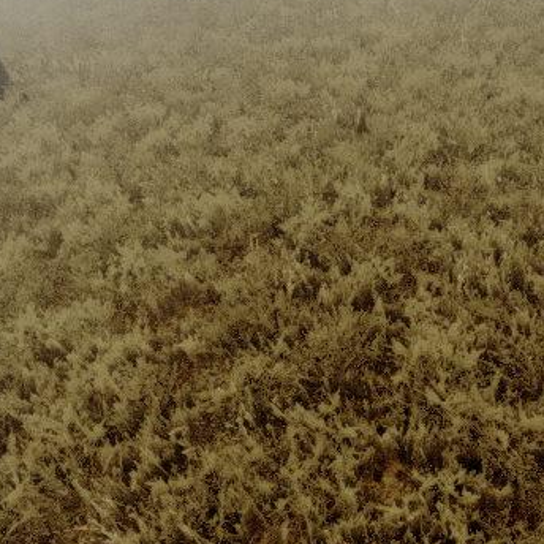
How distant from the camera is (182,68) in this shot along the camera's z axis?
31.9ft

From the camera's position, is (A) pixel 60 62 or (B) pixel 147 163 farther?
(A) pixel 60 62

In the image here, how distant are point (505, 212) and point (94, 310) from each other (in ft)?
12.7

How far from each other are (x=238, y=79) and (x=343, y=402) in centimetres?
611

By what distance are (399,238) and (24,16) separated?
17.4m

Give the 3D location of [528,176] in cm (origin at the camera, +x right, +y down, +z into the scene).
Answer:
(269, -101, 510)

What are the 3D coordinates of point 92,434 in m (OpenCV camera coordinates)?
(-1.15, 1.03, 3.43)

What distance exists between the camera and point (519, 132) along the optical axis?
566 centimetres

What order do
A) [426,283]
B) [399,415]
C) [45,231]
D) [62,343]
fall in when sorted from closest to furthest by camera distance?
1. [399,415]
2. [426,283]
3. [62,343]
4. [45,231]

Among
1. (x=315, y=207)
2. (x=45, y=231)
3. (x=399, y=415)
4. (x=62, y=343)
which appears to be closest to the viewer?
(x=399, y=415)

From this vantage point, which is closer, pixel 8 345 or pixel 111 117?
pixel 8 345

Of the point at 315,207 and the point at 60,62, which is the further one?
the point at 60,62

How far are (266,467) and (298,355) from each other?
2.69 ft

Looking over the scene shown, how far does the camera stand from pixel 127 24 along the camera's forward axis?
14.3 meters

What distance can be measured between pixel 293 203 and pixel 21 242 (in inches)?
111

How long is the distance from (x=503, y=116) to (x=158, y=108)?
4960 millimetres

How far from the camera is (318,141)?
6.20 m

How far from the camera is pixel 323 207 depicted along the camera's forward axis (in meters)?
5.34

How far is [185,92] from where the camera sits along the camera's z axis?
858 centimetres

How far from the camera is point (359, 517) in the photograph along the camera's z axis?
9.64ft

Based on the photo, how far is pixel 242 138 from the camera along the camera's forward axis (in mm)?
6896

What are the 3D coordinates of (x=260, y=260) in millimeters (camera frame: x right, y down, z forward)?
(-102, -132, 4734)

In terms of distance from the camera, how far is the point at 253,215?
4805 millimetres
